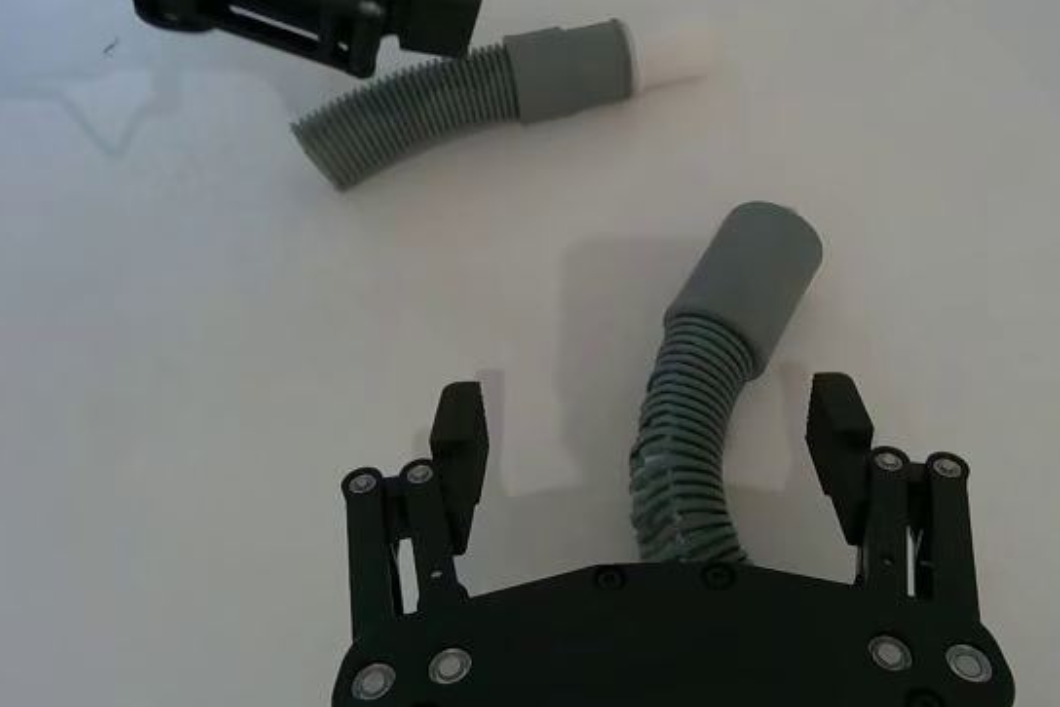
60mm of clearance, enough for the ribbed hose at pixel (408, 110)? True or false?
true
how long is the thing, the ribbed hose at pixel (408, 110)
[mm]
I'd guess 68mm.
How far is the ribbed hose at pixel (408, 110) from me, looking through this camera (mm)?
Depth: 241mm.
